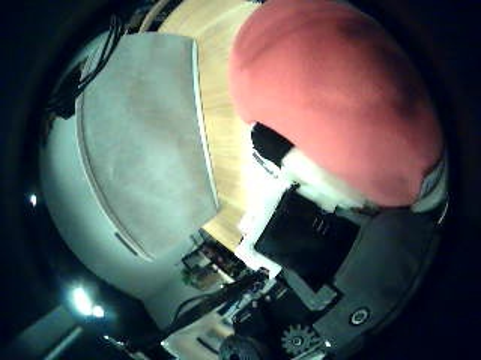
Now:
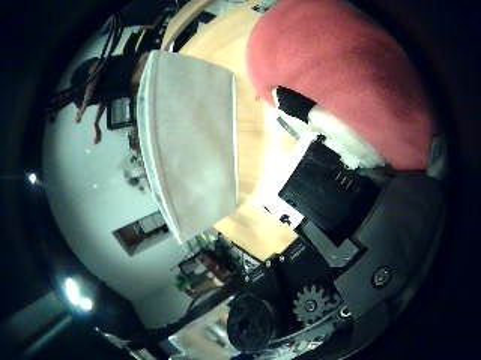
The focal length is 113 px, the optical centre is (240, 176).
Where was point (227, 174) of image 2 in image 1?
[196, 173]
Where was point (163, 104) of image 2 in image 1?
[93, 97]
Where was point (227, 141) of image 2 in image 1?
[190, 127]
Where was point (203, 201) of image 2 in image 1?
[165, 213]
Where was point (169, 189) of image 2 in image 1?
[113, 205]
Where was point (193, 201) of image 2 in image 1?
[150, 215]
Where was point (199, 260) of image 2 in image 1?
[202, 253]
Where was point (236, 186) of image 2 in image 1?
[214, 187]
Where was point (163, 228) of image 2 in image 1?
hidden
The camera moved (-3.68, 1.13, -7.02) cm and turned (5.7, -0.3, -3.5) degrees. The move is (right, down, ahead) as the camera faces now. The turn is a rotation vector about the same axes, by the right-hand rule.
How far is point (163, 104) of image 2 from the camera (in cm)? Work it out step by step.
In image 1: (93, 97)
Lens distortion: too large to triangulate
Depth by eye ≈ 10.8 cm
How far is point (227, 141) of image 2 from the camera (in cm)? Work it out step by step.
In image 1: (190, 127)
Lens distortion: too large to triangulate
Depth by eye ≈ 20.9 cm
